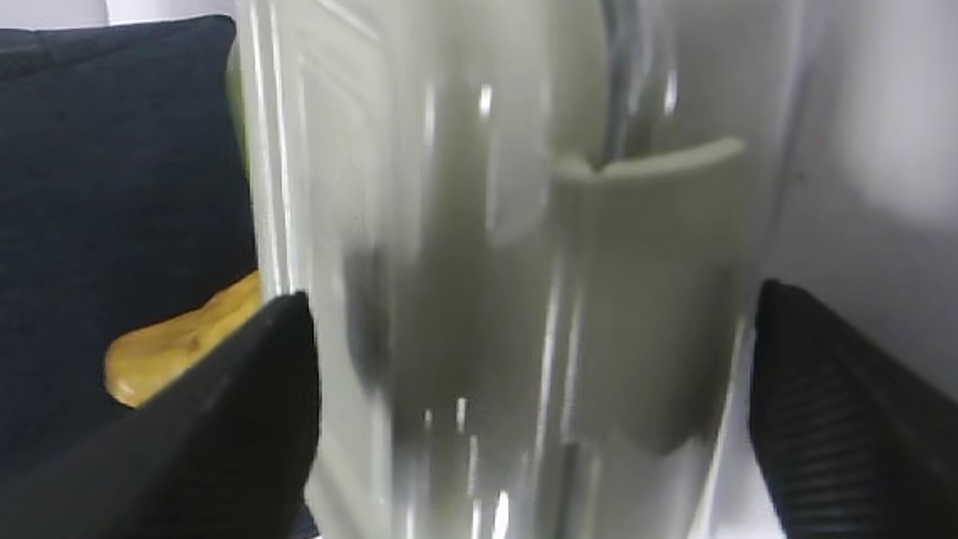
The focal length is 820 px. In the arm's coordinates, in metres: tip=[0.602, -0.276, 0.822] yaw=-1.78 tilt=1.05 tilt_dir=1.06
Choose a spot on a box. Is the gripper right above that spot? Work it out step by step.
Box: pixel (504, 222)
Going straight down, the gripper lands at: (532, 347)
Offset right in the image: about 0.024 m (measured in the arm's xy plane; from this camera angle, the point appears left of the landing spot)
Offset up in the image: about 0.026 m
Image right, in the arm's axes = (cos(yaw), sin(yaw)) = (cos(-1.78), sin(-1.78)) = (-0.208, -0.978)
Image up, in the arm's axes = (-sin(yaw), cos(yaw)) = (0.978, -0.208)
Move = offset right * image right + offset up * image up = 0.024 * (-0.208, -0.978) + 0.026 * (0.978, -0.208) = (0.020, -0.029) m
Target = tip + move = (0.602, -0.276) + (0.020, -0.029) = (0.622, -0.305) m
Length of the move = sqrt(0.020^2 + (-0.029)^2) = 0.035 m
Lined up (within 0.02 m)? 0.035 >= 0.02, so no
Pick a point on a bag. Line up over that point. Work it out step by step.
Bag: pixel (118, 190)
Going straight down, the gripper lands at: (532, 347)
Offset right in the image: about -0.259 m
Offset up in the image: about -0.015 m (measured in the arm's xy plane; from this camera angle, the point appears above the landing spot)
Image right, in the arm's axes = (cos(yaw), sin(yaw)) = (cos(-1.78), sin(-1.78)) = (-0.208, -0.978)
Image up, in the arm's axes = (-sin(yaw), cos(yaw)) = (0.978, -0.208)
Move = offset right * image right + offset up * image up = -0.259 * (-0.208, -0.978) + (-0.015) * (0.978, -0.208) = (0.039, 0.256) m
Target = tip + move = (0.602, -0.276) + (0.039, 0.256) = (0.641, -0.020) m
Length of the move = sqrt(0.039^2 + 0.256^2) = 0.259 m
Lined up before the move (within 0.02 m)? 0.259 >= 0.02, so no
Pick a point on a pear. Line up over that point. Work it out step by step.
Pear: pixel (175, 340)
Going straight down, the gripper lands at: (532, 347)
Offset right in the image: about -0.203 m
Offset up in the image: about -0.059 m
Image right, in the arm's axes = (cos(yaw), sin(yaw)) = (cos(-1.78), sin(-1.78)) = (-0.208, -0.978)
Image up, in the arm's axes = (-sin(yaw), cos(yaw)) = (0.978, -0.208)
Move = offset right * image right + offset up * image up = -0.203 * (-0.208, -0.978) + (-0.059) * (0.978, -0.208) = (-0.015, 0.211) m
Target = tip + move = (0.602, -0.276) + (-0.015, 0.211) = (0.587, -0.065) m
Length of the move = sqrt((-0.015)^2 + 0.211^2) = 0.212 m
Lined up before the move (within 0.02 m)? 0.212 >= 0.02, so no
